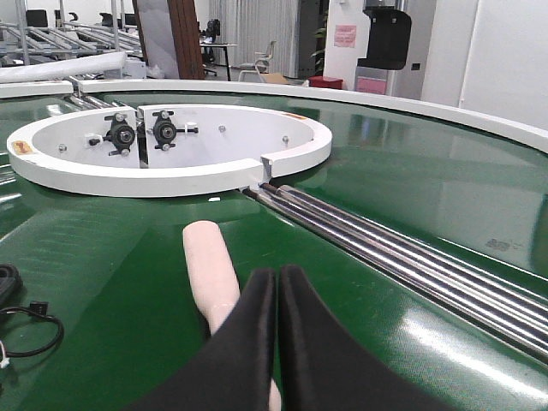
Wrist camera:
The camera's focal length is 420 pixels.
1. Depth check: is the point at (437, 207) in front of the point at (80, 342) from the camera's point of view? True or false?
false
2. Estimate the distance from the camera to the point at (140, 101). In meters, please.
The point at (140, 101) sits about 1.402 m away.
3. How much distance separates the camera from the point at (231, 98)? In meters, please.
1.550 m, roughly.
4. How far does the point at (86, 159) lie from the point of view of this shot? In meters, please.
Depth: 0.971 m.
